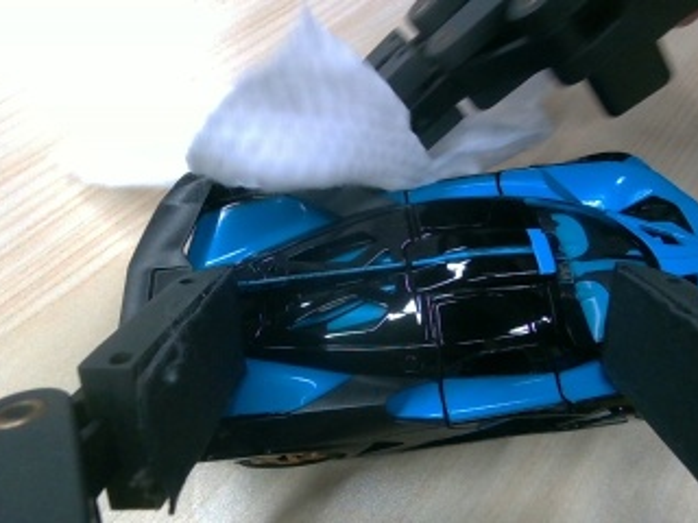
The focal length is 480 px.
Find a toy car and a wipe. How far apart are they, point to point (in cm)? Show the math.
Toy car: at (426, 290), depth ≈ 10.0 cm
Wipe: at (304, 129), depth ≈ 10.5 cm
Difference in the image plane ≈ 4.4 cm
Depth difference = 10.5 - 10.0 = 0.5 cm
Distance = √(difference in the image plane² + depth difference²) = √(4.4² + 0.5²) = 4.4 cm
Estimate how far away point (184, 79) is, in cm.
18.5
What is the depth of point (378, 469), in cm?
11.3
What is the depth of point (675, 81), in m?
0.180
